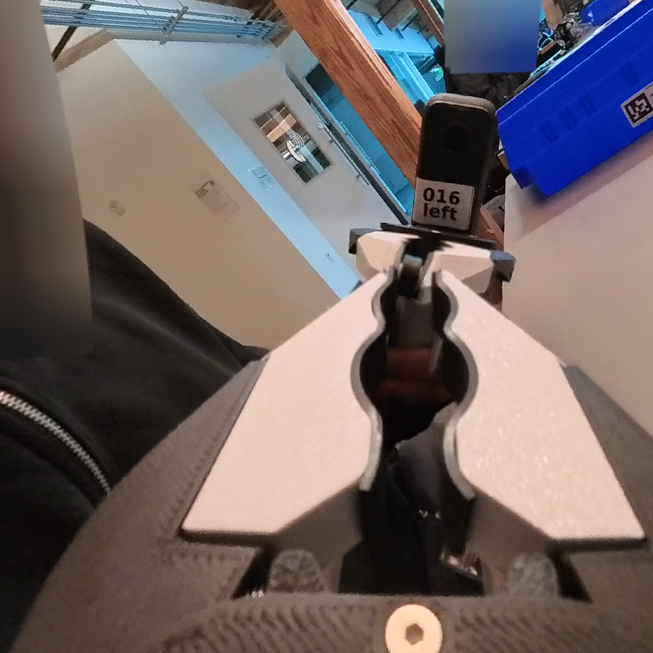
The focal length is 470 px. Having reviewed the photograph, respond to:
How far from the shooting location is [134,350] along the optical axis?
0.317 metres

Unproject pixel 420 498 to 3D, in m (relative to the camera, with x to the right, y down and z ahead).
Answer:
(0.058, 0.100, 0.267)

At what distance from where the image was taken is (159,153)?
4.412 meters

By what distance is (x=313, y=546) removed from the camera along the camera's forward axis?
0.227 feet

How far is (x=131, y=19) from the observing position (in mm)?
4049

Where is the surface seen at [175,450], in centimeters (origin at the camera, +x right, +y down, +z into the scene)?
(-2.3, 2.0, 8.3)

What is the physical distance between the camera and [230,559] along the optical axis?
65 millimetres

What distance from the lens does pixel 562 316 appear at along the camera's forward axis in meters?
0.291

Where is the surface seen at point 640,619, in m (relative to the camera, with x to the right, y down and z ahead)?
(0.037, 0.035, 0.049)

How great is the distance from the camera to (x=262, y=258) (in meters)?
4.612

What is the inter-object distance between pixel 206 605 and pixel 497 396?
0.054m

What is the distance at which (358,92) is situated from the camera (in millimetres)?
1888

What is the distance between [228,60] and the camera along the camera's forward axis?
5000 mm
